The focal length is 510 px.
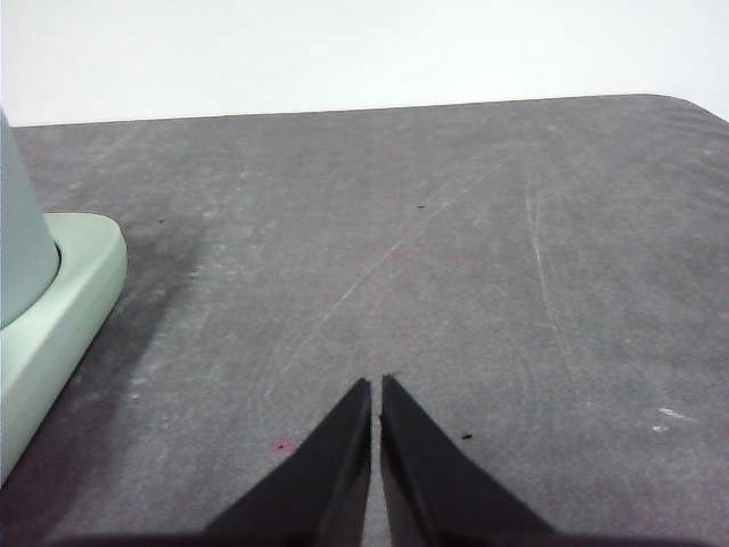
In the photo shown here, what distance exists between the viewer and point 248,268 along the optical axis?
1.241 ft

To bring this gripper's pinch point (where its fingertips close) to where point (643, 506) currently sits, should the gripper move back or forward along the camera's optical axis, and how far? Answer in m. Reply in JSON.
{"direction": "forward", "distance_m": 0.095}

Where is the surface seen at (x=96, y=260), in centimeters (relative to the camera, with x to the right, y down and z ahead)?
(-15.7, -0.7, 29.2)

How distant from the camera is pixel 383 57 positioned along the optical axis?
655 millimetres

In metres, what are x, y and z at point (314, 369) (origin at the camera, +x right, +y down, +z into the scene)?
(-0.033, 0.055, 0.291)

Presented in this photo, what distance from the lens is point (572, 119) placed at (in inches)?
24.80

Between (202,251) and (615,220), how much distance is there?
0.33m

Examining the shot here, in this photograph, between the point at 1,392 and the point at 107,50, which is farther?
the point at 107,50

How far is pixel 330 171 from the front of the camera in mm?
521

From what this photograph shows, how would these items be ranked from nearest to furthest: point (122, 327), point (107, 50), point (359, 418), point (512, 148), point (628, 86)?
point (359, 418) < point (122, 327) < point (512, 148) < point (107, 50) < point (628, 86)

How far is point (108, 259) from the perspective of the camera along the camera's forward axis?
11.74 inches

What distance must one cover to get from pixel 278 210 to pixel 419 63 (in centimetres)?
32.9

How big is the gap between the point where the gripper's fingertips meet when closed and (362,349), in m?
0.18

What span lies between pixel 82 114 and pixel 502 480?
2.282 feet

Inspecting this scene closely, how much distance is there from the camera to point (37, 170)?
1.797 feet

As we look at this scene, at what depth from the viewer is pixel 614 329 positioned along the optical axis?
12.21 inches

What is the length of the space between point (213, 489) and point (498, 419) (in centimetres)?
13.9

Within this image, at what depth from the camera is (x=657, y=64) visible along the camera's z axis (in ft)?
2.21

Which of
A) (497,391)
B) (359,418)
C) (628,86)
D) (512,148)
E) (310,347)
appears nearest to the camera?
(359,418)

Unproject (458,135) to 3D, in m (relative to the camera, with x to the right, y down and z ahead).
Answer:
(0.098, -0.159, 0.596)

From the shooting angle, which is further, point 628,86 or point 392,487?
point 628,86

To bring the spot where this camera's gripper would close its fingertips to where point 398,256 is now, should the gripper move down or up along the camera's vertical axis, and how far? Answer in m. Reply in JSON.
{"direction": "up", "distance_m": 0.041}

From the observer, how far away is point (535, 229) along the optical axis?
41.1 centimetres

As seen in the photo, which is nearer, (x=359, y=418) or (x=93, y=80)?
(x=359, y=418)

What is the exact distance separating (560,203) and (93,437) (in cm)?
38.4

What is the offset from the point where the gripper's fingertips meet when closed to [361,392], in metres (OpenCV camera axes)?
(-0.004, -0.003, -0.010)

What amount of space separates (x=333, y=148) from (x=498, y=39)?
0.27 meters
